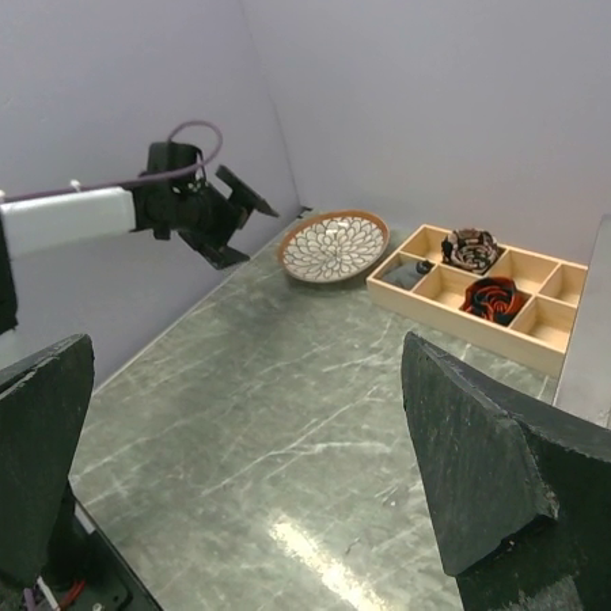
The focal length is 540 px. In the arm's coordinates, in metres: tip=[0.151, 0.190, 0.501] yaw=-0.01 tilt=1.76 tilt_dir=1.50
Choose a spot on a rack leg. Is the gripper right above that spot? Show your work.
Rack leg: at (606, 312)
Spot straight below the gripper: below the picture
Gap right in the picture ≈ 0.130 m
Gap up in the picture ≈ 0.064 m
Picture right, in the arm's axes = (cos(yaw), sin(yaw)) = (cos(-0.01), sin(-0.01)) = (1.000, -0.010)
Picture up, in the arm's axes = (-sin(yaw), cos(yaw)) = (0.010, 1.000)
Move = gap right × picture right + gap up × picture up = 0.130 × (1.000, -0.010) + 0.064 × (0.010, 1.000) = (0.131, 0.063) m
Target = tip + move = (0.151, 0.190) + (0.131, 0.063) = (0.282, 0.253) m
Length of the move = √(0.131² + 0.063²) = 0.145 m
Lined up (within 0.02 m)? 0.145 ≥ 0.02, so no
